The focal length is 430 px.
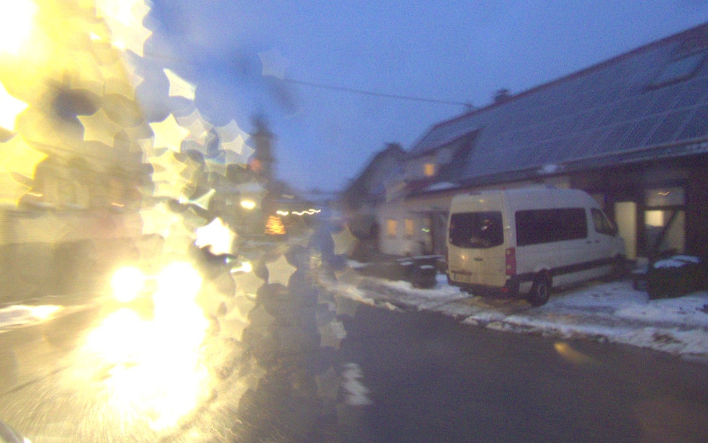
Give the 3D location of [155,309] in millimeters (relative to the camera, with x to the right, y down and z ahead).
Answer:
(-4757, 2064, 10420)

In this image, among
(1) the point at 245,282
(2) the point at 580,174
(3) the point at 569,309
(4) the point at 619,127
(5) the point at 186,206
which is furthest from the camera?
(5) the point at 186,206

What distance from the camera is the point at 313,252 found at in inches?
1178

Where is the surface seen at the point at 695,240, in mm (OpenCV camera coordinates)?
(8823, 478, 10905)

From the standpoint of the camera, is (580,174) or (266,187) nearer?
(580,174)

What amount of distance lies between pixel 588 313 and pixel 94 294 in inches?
532

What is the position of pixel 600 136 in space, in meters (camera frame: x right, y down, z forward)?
(7.81, -2.61, 13.53)

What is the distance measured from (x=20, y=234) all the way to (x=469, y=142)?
62.1 ft

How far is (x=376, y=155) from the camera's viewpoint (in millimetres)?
51740

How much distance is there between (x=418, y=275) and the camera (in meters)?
12.7

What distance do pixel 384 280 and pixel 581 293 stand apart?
19.9 ft

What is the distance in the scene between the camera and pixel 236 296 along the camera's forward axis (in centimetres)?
1315

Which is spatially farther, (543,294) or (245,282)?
(245,282)

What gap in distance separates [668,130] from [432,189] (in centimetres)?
1035

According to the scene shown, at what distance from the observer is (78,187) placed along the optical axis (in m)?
15.5

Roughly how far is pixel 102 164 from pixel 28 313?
7.95 metres

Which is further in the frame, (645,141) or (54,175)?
(54,175)

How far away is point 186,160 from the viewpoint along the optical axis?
45875 mm

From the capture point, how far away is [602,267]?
36.5ft

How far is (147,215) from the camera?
61.6 feet

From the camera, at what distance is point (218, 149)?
53.0 m

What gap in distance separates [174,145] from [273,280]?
4314 cm

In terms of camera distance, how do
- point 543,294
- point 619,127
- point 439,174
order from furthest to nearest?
point 439,174 → point 619,127 → point 543,294
